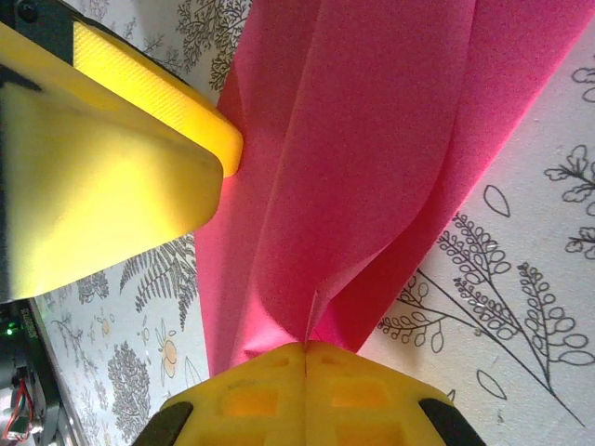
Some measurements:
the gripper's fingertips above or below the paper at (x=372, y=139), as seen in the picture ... Below
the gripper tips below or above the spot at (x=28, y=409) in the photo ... Above
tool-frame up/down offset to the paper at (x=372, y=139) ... Up 5.4 centimetres
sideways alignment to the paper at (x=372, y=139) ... Right 1.5 centimetres
